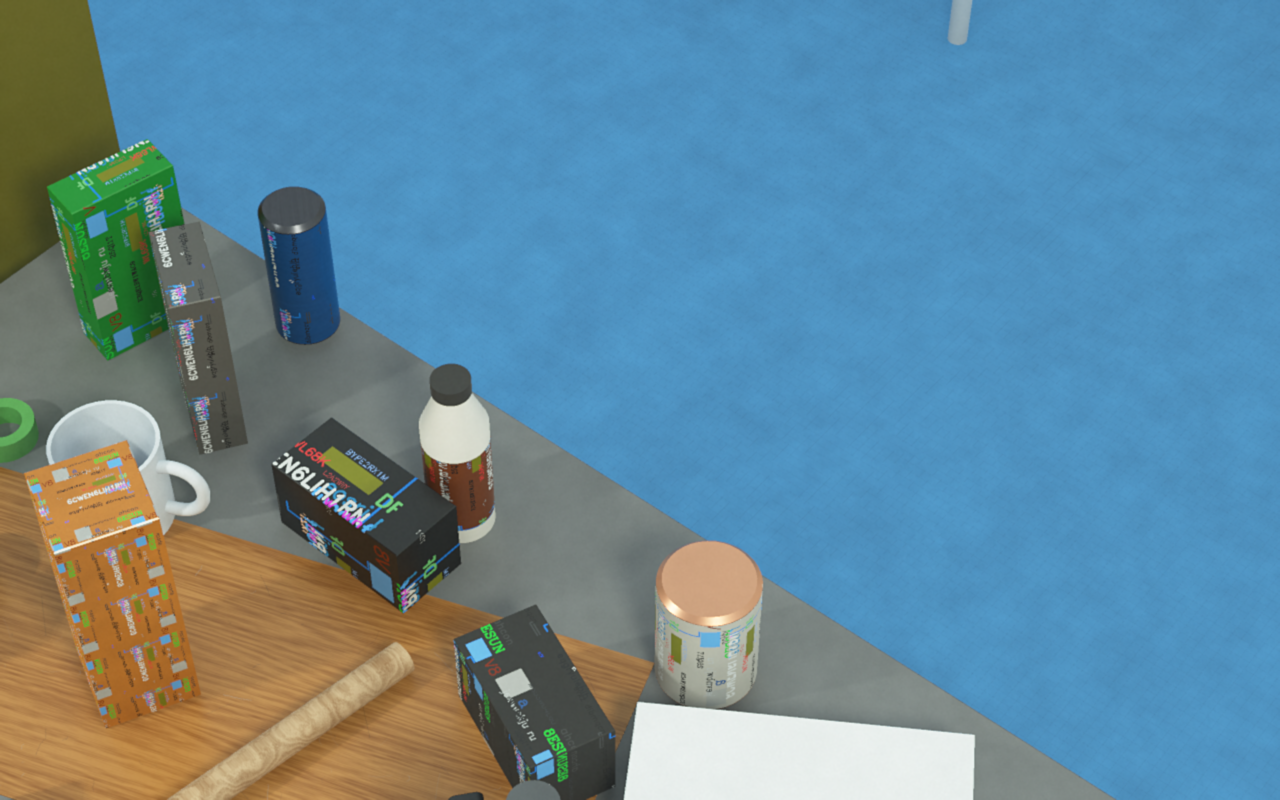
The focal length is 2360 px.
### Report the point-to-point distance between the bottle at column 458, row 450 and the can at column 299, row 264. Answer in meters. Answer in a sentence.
The bottle at column 458, row 450 and the can at column 299, row 264 are 0.24 metres apart.

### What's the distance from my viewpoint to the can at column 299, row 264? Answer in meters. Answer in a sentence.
The camera sees the can at column 299, row 264 at a depth of 1.85 metres.

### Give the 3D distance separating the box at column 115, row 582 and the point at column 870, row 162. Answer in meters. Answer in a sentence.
The vector from the box at column 115, row 582 to the point at column 870, row 162 has a length of 1.88 metres.

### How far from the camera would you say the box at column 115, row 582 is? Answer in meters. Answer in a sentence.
The box at column 115, row 582 is at a depth of 1.57 metres.

